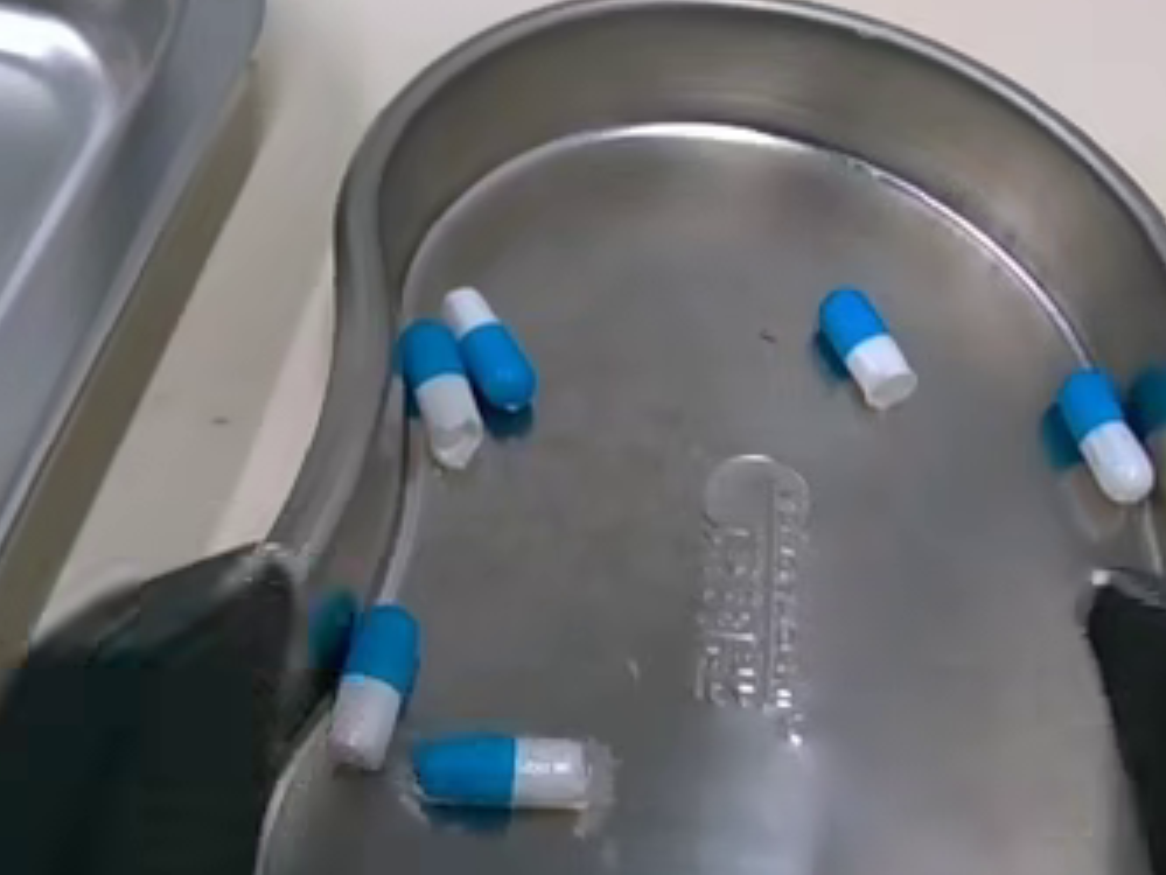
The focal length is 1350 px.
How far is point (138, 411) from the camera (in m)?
0.176
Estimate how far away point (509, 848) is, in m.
0.148
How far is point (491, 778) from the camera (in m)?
0.147
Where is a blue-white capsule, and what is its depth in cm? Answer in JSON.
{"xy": [383, 656], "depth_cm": 15.0}
